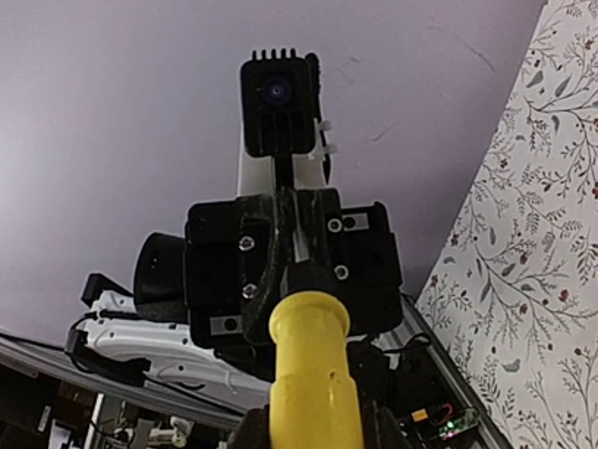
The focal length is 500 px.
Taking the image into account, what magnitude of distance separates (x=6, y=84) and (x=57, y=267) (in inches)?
10.83

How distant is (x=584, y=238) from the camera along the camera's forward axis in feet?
1.36

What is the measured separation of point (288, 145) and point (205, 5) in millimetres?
439

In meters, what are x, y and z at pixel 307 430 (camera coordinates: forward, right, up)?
(0.080, 0.001, -0.035)

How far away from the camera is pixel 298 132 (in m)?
0.24

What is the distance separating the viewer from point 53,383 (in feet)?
2.78

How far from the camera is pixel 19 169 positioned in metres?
0.63

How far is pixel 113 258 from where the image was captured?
2.266 feet

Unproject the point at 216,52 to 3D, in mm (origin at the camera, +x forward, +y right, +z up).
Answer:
(614, -109, 221)

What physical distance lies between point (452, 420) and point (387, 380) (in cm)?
8.5

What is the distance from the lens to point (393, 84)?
65.8 cm

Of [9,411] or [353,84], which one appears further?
[9,411]

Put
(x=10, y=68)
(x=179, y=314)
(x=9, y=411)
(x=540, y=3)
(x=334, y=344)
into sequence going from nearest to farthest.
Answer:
(x=334, y=344) < (x=179, y=314) < (x=10, y=68) < (x=540, y=3) < (x=9, y=411)

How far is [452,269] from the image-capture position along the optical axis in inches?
24.88

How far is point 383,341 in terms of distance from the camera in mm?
740

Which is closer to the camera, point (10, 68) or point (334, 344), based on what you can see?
point (334, 344)

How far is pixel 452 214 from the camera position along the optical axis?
0.74 metres

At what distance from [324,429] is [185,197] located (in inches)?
24.36

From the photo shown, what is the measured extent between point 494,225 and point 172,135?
426mm

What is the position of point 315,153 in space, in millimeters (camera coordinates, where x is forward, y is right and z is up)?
(257, 9, 37)

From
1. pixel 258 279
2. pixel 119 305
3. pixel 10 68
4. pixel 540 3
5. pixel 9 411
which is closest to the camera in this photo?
pixel 258 279

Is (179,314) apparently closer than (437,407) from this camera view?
Yes

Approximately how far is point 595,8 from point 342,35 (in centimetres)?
32.9
